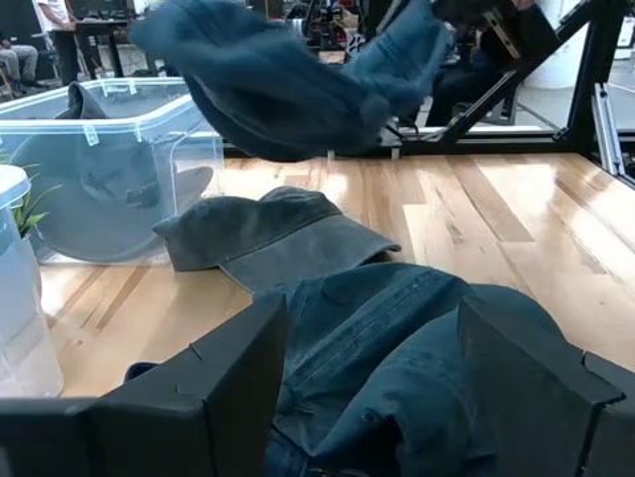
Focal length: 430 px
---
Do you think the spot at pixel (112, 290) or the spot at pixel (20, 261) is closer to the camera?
spot at pixel (20, 261)

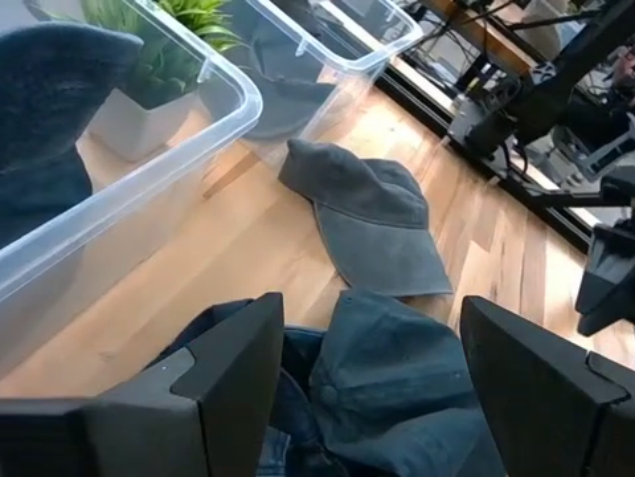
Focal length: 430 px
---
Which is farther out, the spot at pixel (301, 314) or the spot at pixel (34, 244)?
spot at pixel (301, 314)

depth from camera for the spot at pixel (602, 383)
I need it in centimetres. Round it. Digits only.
6

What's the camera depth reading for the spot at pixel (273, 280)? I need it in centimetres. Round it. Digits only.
38

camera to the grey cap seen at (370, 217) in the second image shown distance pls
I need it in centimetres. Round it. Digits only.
44

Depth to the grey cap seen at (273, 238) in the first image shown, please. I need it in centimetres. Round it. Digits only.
40

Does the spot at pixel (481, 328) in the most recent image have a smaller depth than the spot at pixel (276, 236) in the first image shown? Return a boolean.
True

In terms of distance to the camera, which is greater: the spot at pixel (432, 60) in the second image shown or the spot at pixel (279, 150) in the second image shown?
spot at pixel (432, 60) in the second image shown

